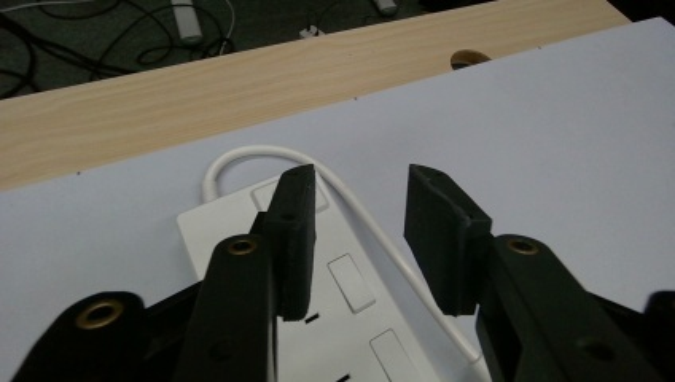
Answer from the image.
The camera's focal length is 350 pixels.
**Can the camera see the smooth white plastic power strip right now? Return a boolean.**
true

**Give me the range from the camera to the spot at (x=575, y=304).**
Depth: 5.8 cm.

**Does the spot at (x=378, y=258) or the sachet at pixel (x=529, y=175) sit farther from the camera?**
I don't see a sachet.

